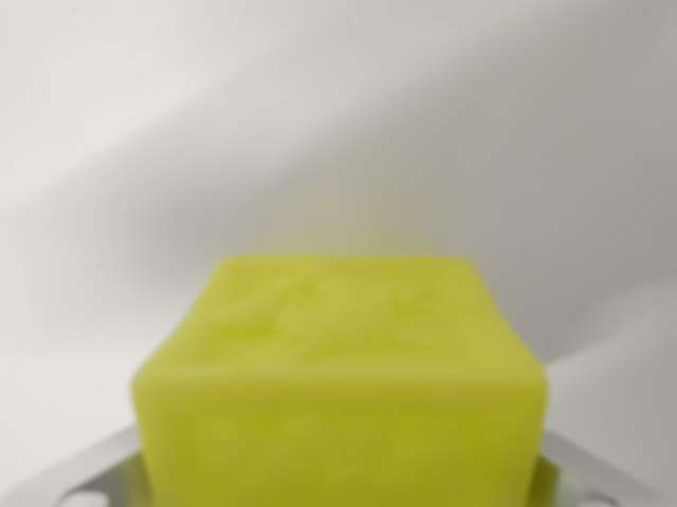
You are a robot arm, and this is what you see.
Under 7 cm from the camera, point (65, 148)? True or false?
False.
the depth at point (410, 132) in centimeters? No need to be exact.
13 cm.
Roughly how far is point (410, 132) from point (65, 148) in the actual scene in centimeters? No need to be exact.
8 cm.
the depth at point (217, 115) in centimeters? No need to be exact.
13 cm.
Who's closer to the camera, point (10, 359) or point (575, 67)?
Point (575, 67).
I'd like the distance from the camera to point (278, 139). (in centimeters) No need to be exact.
13 cm.
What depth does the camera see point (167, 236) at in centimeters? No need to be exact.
14 cm.
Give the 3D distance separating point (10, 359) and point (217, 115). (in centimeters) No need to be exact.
9 cm.
